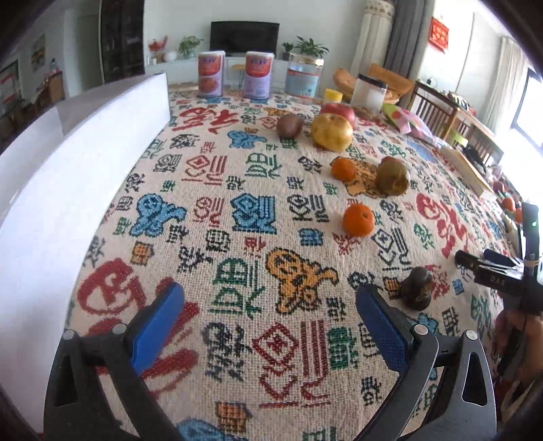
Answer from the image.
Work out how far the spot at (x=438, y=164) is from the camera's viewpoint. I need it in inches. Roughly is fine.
14 in
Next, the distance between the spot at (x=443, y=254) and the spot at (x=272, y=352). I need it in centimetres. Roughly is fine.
23 cm
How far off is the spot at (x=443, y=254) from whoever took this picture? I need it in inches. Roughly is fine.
8 in
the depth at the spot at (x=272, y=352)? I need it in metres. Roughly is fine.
0.12 m
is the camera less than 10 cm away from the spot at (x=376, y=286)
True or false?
False
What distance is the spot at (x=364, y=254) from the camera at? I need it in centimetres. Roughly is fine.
18 cm
